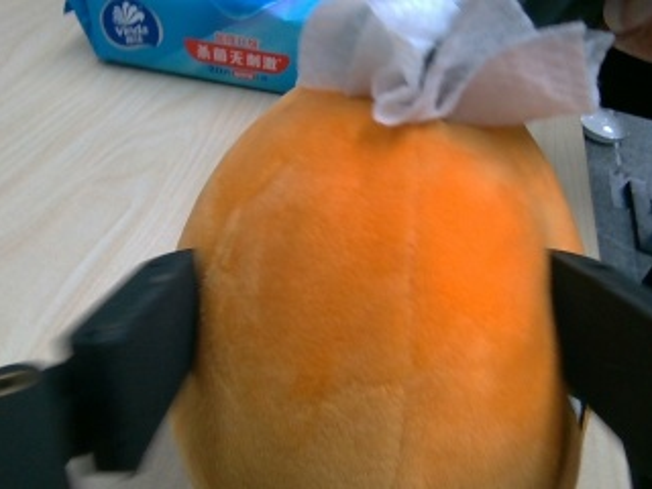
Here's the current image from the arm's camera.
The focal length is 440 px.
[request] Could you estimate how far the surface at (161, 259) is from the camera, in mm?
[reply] 86 mm
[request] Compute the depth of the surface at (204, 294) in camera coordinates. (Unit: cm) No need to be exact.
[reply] 9 cm
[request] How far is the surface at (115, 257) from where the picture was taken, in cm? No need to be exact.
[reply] 19 cm
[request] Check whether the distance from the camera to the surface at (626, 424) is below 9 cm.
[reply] yes
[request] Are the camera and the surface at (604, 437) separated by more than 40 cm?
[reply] no
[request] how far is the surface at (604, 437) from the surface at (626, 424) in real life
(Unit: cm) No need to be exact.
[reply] 12 cm
